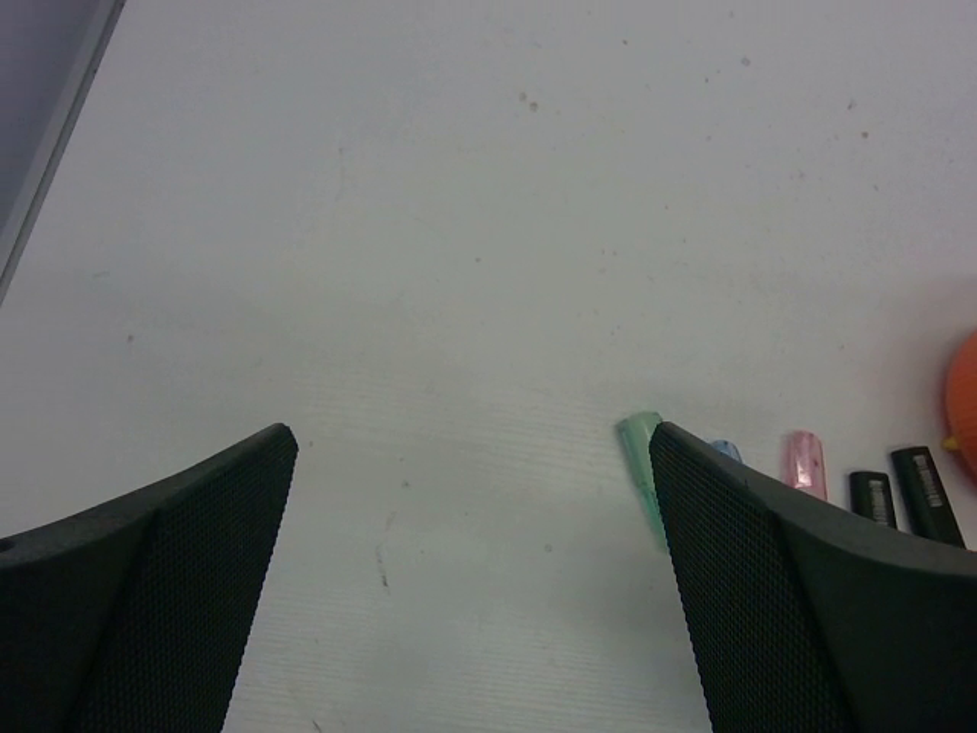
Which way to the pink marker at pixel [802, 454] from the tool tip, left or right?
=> right
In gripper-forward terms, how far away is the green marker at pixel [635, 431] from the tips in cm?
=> 13.5
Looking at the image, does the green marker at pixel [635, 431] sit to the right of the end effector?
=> Yes.
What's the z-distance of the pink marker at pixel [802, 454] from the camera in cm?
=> 37.4
